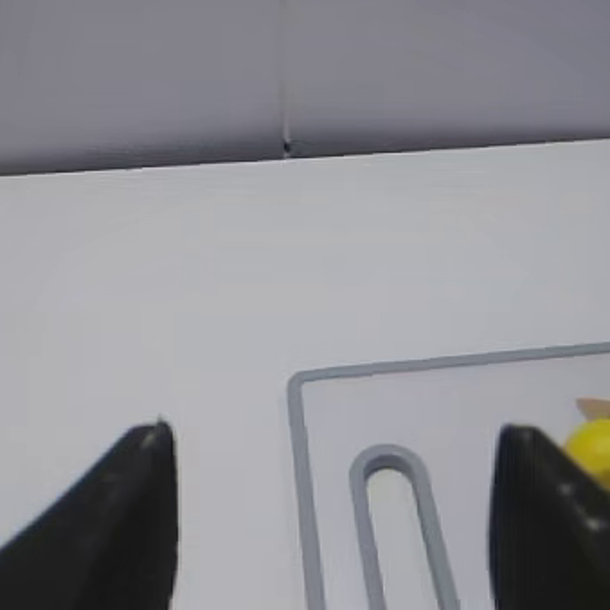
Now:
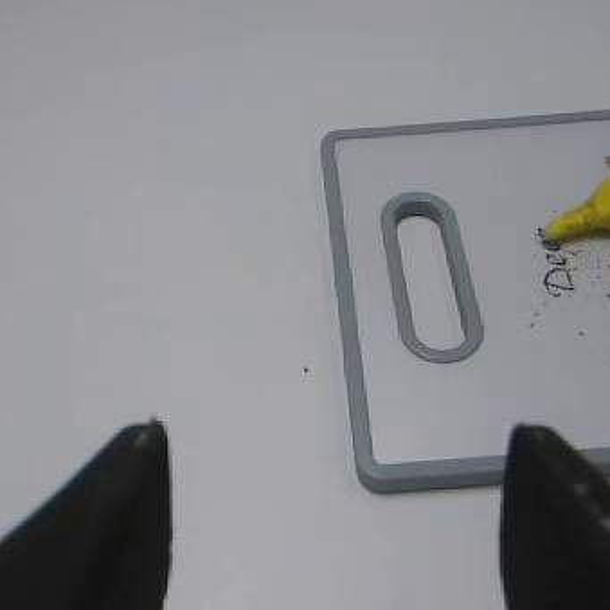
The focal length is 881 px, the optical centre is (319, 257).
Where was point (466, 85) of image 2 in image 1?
[433, 314]
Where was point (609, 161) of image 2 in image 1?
[580, 404]
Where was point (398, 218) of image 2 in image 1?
[368, 473]
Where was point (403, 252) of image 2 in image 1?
[374, 517]
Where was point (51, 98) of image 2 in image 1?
[10, 333]
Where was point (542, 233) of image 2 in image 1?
hidden
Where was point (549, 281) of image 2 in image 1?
hidden
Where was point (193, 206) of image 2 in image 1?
hidden
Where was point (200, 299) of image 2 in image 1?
hidden
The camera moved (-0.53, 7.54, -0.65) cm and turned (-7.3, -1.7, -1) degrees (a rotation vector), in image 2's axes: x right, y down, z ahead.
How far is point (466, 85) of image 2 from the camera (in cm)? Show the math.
Match in image 1: (433, 314)
Lens distortion: small
Without the rotation = (433, 314) rotated by (7.3, 1.7, 1) degrees = (460, 204)
Shift in y = 204 - 85 = 119 px
Pixels from centre = 204 - 257 = -53 px
Depth = (focal length * move down - pixels from centre * move ahead) / shift = (881 * 7.54 - (-53) * (-0.65)) / 119 = (6642.74 - 34.45) / 119 = 6608.29 / 119 = 55.5 cm
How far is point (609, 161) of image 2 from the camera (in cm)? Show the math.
Match in image 1: (580, 404)
Lens distortion: small
Without the rotation = (580, 404) rotated by (7.3, 1.7, 1) degrees = (603, 296)
Shift in y = 296 - 161 = 135 px
Pixels from centre = 296 - 257 = 39 px
Depth = (focal length * move down - pixels from centre * move ahead) / shift = (881 * 7.54 - 39 * (-0.65)) / 135 = (6642.74 - (-25.35)) / 135 = 6668.09 / 135 = 49.4 cm
